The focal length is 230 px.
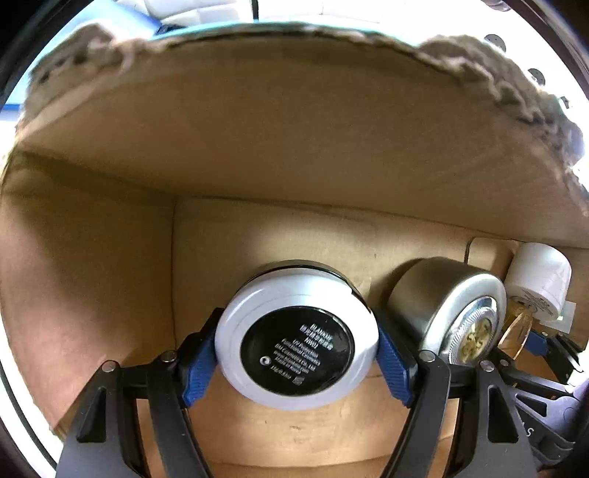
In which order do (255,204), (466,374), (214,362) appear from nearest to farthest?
(466,374)
(214,362)
(255,204)

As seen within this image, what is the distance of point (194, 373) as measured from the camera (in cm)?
6.8

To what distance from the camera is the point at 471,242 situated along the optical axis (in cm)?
11.3

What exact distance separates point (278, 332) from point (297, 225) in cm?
5.3

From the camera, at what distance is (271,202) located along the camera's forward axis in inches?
4.41

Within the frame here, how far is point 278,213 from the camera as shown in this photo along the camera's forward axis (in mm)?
112

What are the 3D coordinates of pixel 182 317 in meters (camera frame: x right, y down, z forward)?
(-0.068, 0.042, 0.116)

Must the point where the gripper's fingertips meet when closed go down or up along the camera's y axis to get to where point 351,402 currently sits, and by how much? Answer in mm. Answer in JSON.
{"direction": "down", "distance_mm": 67}

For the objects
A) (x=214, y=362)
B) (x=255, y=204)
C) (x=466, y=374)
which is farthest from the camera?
(x=255, y=204)

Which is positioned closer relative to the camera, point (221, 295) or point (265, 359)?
point (265, 359)

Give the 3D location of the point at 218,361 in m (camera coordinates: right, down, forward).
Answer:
(-0.036, 0.052, 0.088)

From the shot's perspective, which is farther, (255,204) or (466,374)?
(255,204)

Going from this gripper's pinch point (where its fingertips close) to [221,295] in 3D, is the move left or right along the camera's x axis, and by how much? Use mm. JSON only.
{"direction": "left", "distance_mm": 41}

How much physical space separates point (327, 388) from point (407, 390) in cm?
3.8

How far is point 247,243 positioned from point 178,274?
4.5 centimetres

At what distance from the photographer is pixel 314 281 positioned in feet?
0.279

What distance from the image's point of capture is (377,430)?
12.1 centimetres

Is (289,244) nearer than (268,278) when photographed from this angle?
No

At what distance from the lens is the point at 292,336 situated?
0.279 ft

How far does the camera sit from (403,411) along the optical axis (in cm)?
12.0

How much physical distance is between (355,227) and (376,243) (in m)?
0.015

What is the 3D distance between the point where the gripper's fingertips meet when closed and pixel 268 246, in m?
0.041

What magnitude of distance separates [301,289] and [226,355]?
0.044 m

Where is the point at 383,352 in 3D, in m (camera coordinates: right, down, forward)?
(0.038, 0.048, 0.088)

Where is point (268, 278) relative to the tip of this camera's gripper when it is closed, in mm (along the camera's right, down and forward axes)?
(-11, -22, -44)

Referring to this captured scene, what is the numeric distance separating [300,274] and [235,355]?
45mm

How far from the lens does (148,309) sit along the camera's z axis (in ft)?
0.312
